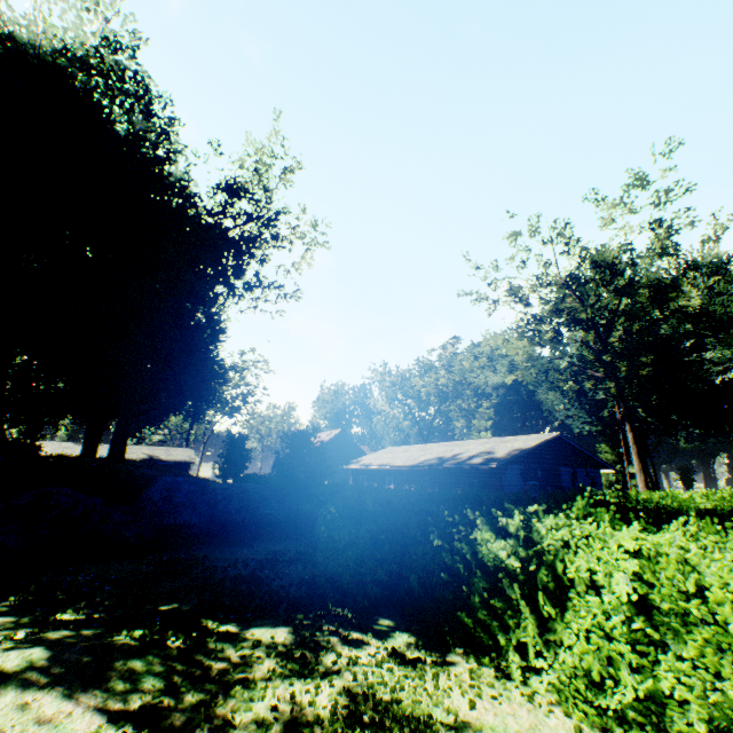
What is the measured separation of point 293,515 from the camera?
1891cm

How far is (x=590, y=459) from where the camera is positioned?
2659 cm

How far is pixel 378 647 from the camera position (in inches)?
246

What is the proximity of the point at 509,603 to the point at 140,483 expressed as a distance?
1674cm

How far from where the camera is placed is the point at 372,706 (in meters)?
4.73

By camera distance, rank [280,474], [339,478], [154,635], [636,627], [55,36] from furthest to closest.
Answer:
[339,478]
[55,36]
[280,474]
[154,635]
[636,627]

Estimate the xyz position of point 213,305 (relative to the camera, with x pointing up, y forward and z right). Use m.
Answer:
(5.64, 33.72, -14.07)

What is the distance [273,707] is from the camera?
4.54 meters

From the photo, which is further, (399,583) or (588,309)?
(588,309)

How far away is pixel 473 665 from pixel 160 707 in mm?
4365

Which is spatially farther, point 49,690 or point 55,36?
point 55,36

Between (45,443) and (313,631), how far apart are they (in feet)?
185

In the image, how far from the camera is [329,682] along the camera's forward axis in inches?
201

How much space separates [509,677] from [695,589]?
3.06 m

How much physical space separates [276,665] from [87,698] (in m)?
2.34

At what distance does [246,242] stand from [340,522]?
17.5 meters

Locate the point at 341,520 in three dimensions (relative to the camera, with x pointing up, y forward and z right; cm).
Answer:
(-358, 852, -57)

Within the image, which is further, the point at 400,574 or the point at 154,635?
the point at 400,574

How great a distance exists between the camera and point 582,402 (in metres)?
66.1

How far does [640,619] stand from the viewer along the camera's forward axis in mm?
4305

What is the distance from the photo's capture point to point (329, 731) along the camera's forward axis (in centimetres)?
427

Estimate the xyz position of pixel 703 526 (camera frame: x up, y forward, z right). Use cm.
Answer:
(-225, 517, 476)

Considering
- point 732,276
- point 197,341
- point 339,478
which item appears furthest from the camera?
point 339,478
